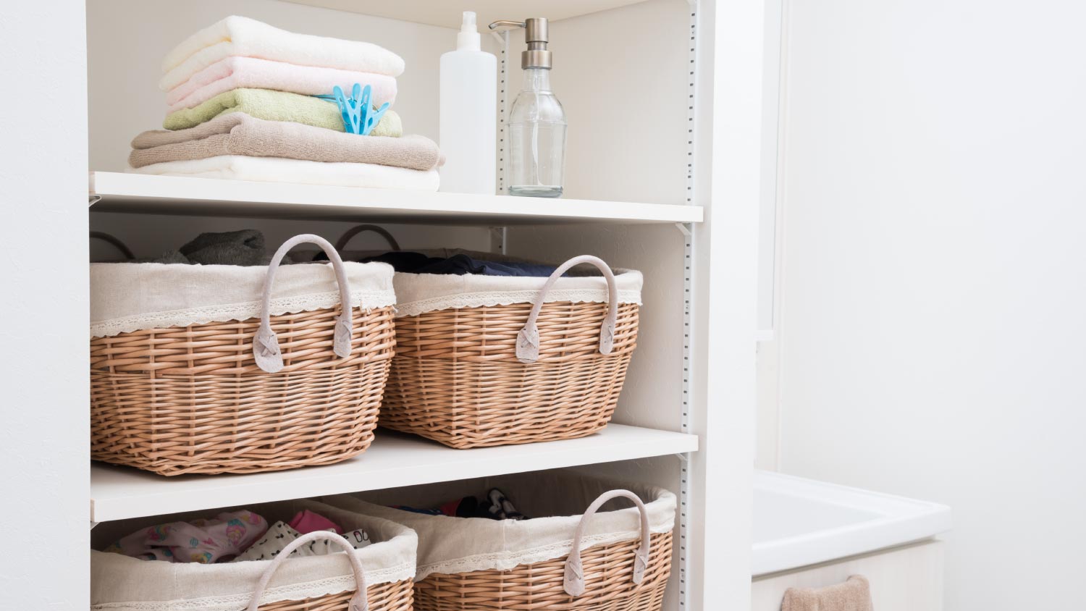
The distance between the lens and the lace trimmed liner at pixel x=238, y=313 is 128.8 centimeters.
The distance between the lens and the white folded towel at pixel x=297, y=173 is 134.1 centimeters.
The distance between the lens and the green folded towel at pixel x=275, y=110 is 136.5 centimeters.
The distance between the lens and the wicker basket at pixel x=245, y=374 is 130.5 centimeters.
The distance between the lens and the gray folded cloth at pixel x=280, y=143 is 133.2 centimeters.
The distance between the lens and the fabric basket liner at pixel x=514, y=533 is 146.6 centimeters.
